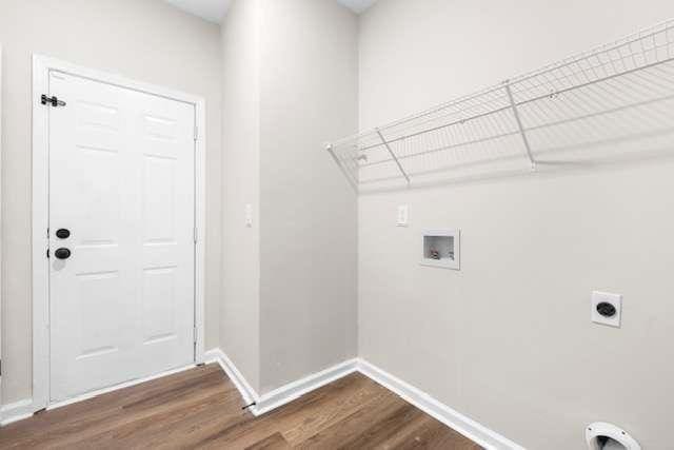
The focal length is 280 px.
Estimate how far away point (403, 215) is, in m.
1.814
